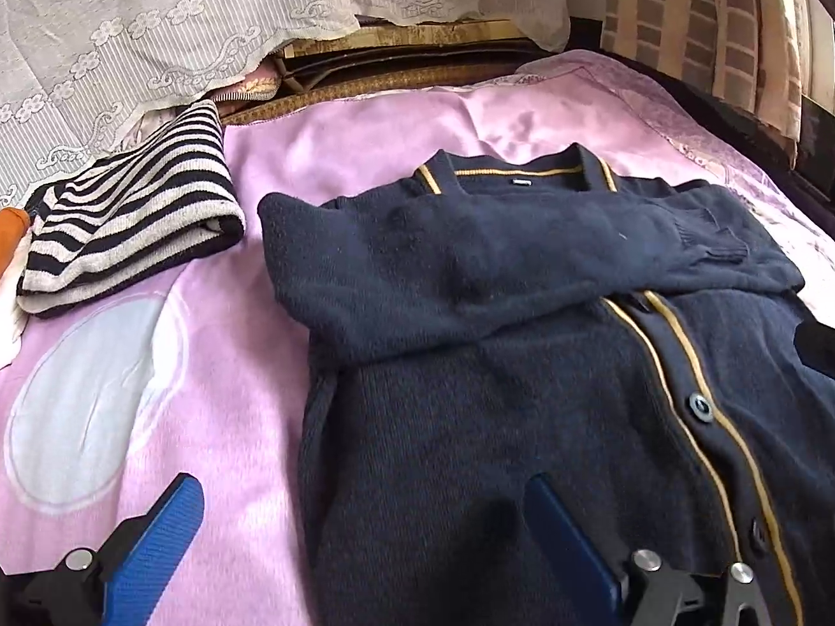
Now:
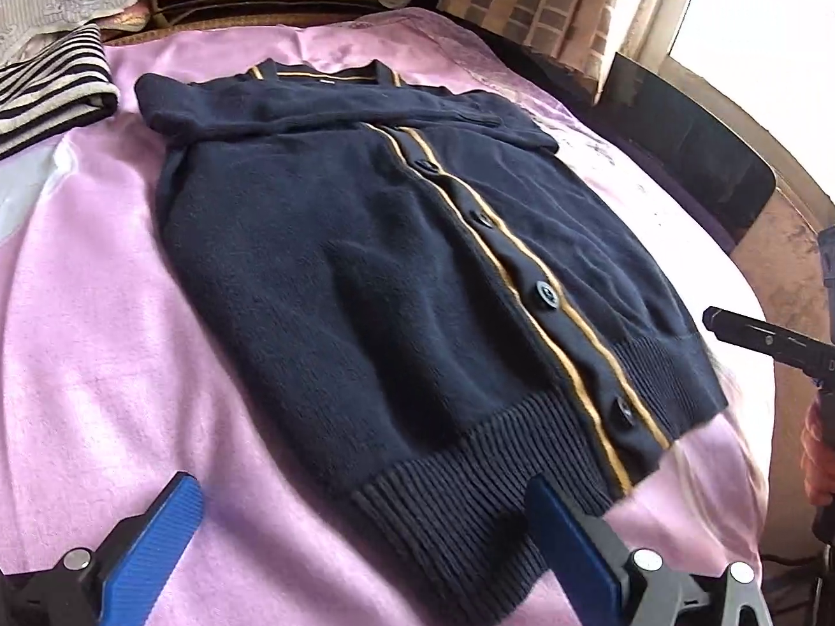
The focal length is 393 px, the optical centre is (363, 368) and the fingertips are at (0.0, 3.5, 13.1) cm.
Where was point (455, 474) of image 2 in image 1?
out of view
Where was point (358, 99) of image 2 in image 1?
[590, 253]
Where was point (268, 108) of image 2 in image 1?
[458, 266]
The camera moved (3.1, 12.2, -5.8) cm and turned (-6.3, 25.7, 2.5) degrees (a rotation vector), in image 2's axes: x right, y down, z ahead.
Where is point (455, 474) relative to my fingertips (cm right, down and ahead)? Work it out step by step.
Match in image 1: out of view, so can't triangulate
Depth by eye ≈ 11.8 cm
Right of the camera ≈ 2.9 cm
Down from the camera ≈ 3.3 cm
From the fingertips = (right, down, depth) - fingertips = (2.9, 3.3, 11.8) - (0.0, 3.5, 13.1) = (2.9, -0.2, -1.3) cm
Between the fingers? maybe
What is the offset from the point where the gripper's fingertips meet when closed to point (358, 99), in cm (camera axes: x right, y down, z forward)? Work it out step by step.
Match in image 1: (590, 253)
Lens distortion: too large to triangulate
Depth by eye ≈ 24.7 cm
Right of the camera ≈ -0.4 cm
Down from the camera ≈ -20.4 cm
From the fingertips = (right, down, depth) - fingertips = (-0.4, -20.4, 24.7) - (0.0, 3.5, 13.1) = (-0.4, -23.9, 11.6) cm
Between the fingers? no
